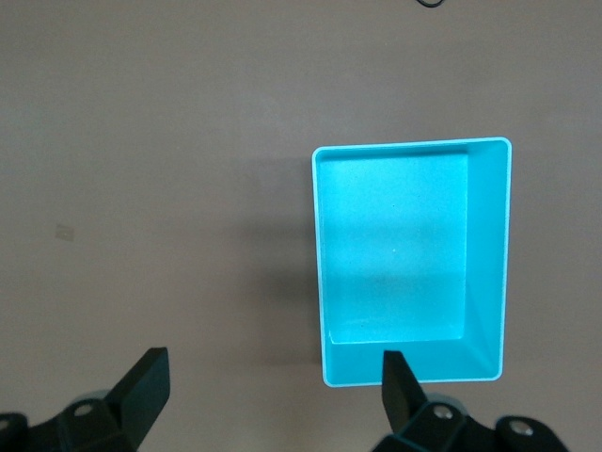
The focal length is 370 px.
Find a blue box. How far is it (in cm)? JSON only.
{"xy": [412, 216], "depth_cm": 55.1}
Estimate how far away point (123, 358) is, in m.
0.60
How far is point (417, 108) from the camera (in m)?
0.53
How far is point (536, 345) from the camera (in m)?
0.58
